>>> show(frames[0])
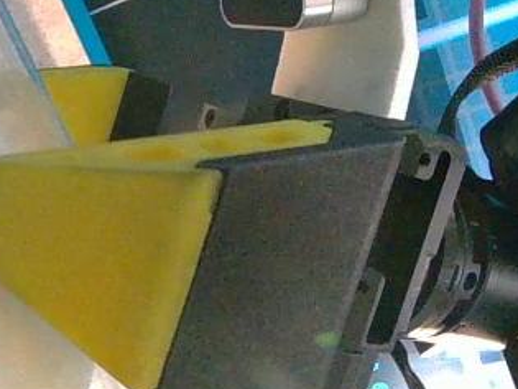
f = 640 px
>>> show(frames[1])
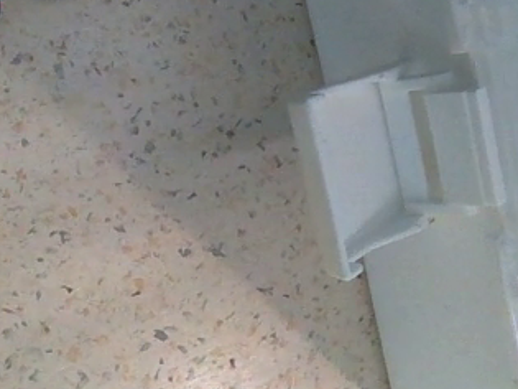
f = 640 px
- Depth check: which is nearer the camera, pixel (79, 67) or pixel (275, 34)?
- pixel (79, 67)
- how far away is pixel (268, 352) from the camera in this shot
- 22.5 cm
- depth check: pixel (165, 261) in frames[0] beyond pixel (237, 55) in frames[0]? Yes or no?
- no
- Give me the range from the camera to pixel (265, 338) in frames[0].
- 10.3 cm
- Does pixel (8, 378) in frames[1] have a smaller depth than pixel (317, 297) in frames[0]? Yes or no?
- no
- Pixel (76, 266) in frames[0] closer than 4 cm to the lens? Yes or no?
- no
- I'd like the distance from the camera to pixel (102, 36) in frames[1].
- 18.2 cm
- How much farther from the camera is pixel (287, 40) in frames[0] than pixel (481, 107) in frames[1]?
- 3.0 cm
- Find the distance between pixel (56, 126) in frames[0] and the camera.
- 18.7 cm
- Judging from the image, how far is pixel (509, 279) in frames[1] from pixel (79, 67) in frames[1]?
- 12.9 cm
